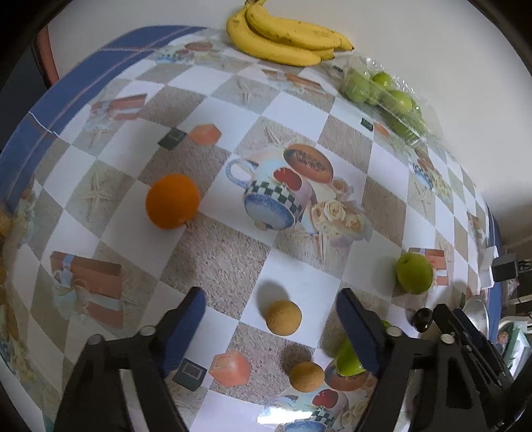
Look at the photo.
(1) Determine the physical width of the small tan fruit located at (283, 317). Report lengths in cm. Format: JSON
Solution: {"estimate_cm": 2.5}
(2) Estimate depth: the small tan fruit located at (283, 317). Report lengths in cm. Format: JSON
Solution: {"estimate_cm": 12.5}
